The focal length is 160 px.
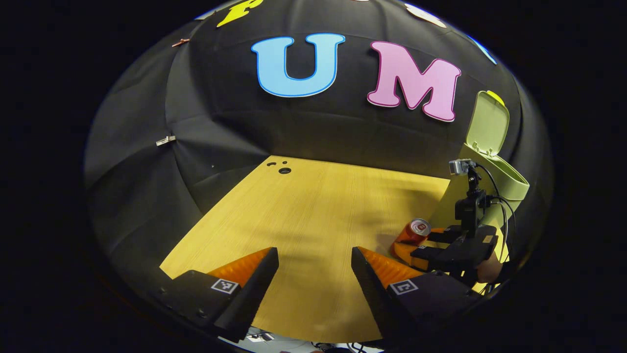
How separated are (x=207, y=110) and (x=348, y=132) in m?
0.62

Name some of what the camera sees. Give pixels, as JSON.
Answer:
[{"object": "green bin", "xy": [507, 181]}]

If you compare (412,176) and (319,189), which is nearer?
(319,189)

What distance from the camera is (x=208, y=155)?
0.62 m

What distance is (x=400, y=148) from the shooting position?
1.795ft

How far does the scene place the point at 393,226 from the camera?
40.0 cm

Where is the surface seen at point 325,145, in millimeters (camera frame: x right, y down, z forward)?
(49, -165, 618)

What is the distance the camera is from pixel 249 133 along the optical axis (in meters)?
0.62

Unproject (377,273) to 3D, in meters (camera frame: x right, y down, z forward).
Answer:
(0.050, 0.082, 0.096)

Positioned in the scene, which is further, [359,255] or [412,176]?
[412,176]

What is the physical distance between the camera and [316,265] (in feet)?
0.99

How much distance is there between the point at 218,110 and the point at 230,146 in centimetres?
21.0

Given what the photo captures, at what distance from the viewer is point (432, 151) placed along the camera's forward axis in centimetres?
50.1

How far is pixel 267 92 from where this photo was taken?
1.535 ft

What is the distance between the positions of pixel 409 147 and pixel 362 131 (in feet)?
0.69

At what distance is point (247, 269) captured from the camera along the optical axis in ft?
0.33

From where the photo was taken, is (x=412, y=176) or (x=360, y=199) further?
(x=412, y=176)

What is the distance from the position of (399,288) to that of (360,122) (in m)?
0.56
